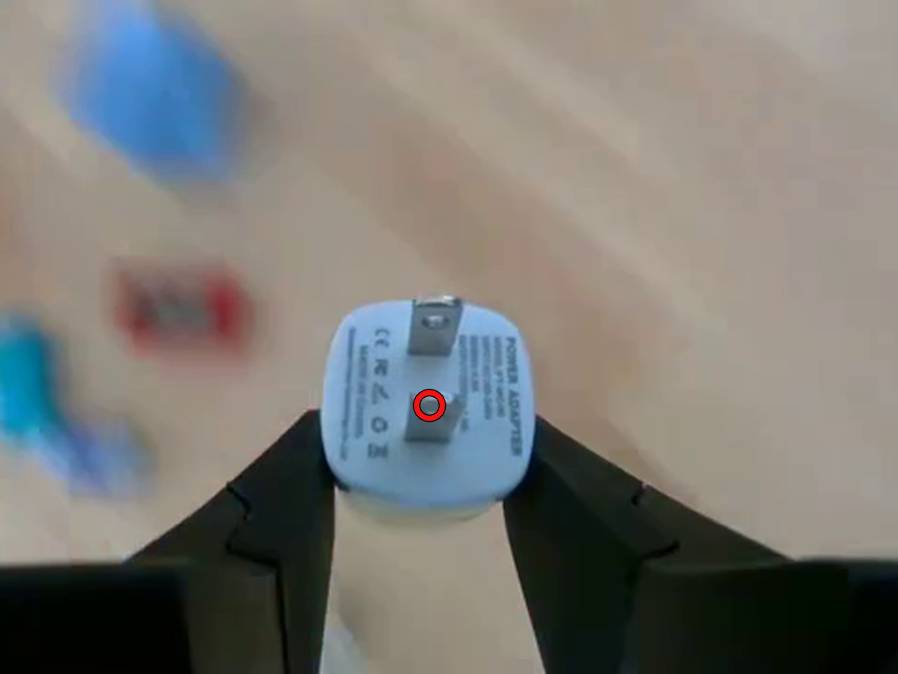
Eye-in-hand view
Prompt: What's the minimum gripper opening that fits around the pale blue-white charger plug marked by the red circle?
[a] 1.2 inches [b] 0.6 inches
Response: a

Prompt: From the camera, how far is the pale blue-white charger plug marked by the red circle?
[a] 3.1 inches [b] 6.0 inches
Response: a

